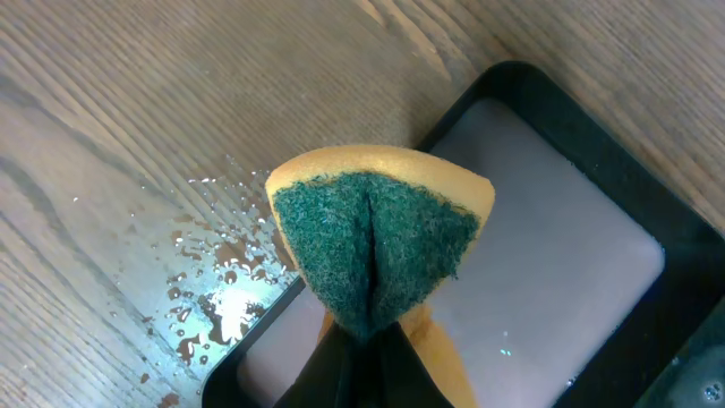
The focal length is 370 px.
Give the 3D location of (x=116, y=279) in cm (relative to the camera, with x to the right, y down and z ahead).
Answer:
(-15.9, 4.8, 23.3)

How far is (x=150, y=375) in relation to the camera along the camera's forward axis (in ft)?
0.759

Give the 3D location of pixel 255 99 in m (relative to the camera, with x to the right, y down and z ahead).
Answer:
(-0.072, -0.069, 0.240)

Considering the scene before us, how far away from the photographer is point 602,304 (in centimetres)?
23.8

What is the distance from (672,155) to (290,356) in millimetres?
288

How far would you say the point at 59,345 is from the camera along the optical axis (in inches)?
9.07

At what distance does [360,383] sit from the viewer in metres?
0.077

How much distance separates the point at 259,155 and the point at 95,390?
0.181m

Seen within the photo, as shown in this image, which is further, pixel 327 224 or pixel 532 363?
pixel 532 363

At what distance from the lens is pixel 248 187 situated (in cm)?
23.8

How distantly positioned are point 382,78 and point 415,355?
20.6 cm

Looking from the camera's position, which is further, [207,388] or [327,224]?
[207,388]

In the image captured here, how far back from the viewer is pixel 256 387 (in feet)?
0.748

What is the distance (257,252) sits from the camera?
0.775 feet

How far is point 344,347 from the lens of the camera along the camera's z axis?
7.5 centimetres

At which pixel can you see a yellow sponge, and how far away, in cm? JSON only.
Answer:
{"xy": [378, 245], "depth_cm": 8.3}

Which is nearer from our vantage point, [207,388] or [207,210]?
[207,388]

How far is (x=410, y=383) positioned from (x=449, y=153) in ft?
0.637
